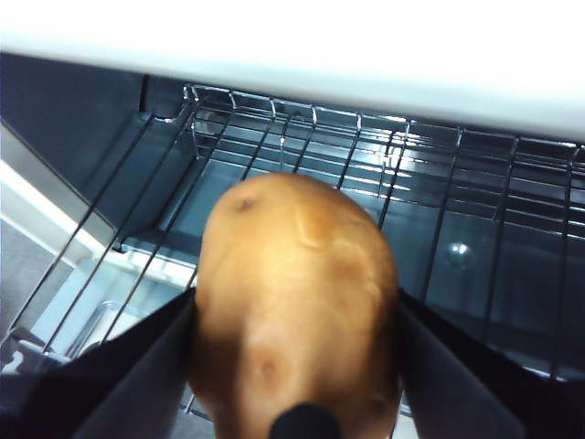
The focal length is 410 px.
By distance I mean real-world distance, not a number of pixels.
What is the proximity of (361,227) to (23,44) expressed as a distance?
85 millimetres

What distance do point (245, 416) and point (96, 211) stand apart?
0.536ft

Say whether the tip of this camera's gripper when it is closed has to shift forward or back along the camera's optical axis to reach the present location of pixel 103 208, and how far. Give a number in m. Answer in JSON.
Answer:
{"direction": "forward", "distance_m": 0.086}

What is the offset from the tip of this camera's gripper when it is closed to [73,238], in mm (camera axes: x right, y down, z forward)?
(-117, -16, 80)

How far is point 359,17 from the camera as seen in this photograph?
0.194 ft

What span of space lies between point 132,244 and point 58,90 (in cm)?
9.8

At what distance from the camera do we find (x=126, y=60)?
0.075m

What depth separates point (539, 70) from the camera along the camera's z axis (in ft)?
0.197

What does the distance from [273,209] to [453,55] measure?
0.057 metres

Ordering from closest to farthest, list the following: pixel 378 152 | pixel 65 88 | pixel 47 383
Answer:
1. pixel 47 383
2. pixel 65 88
3. pixel 378 152

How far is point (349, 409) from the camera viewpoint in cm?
9.6

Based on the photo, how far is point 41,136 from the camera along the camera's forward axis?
17.5 centimetres

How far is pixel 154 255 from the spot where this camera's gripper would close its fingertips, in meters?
0.141

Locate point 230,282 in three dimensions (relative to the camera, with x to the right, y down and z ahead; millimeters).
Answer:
(-17, 16, 102)

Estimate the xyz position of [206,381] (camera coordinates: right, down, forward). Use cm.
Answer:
(-2.3, 4.1, 10.3)

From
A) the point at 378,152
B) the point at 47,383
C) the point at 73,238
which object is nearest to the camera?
the point at 47,383

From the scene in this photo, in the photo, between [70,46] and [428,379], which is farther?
[428,379]

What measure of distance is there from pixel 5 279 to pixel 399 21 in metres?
0.309

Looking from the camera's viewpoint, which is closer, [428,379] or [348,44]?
[348,44]

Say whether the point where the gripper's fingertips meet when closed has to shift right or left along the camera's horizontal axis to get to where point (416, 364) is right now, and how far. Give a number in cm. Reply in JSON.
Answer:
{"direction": "right", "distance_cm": 3.1}

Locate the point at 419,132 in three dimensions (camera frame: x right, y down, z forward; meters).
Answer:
(0.078, -0.057, 0.271)

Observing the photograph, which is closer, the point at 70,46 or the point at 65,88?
the point at 70,46

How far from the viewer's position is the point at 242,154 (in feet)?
0.930

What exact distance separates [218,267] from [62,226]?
0.145 m

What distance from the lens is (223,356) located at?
0.099m

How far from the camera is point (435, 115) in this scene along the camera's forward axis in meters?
0.072

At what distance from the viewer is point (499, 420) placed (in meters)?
0.076
